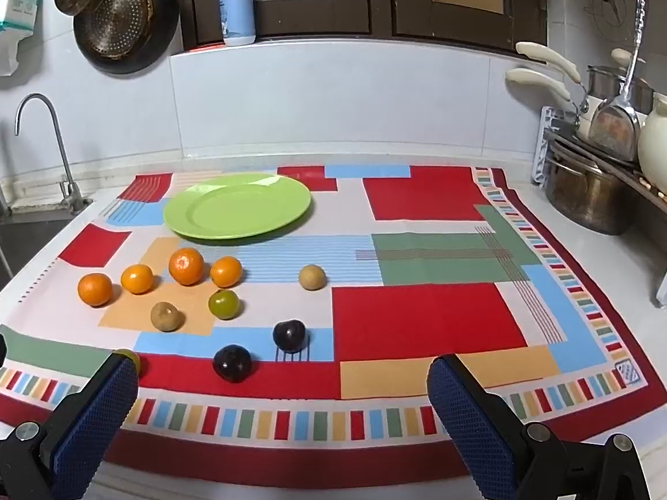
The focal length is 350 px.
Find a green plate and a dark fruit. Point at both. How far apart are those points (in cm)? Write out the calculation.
Green plate: pixel (247, 204), depth: about 53.3 cm
Dark fruit: pixel (231, 362), depth: about 25.7 cm
Difference across the image: about 15.5 cm
Depth difference = 53.3 - 25.7 = 27.6 cm
Total distance = sqrt(difference across the image^2 + depth difference^2) = sqrt(15.5^2 + 27.6^2) = 31.7 cm
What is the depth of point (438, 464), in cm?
18.7
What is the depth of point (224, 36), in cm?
54.2
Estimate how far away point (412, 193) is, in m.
0.543
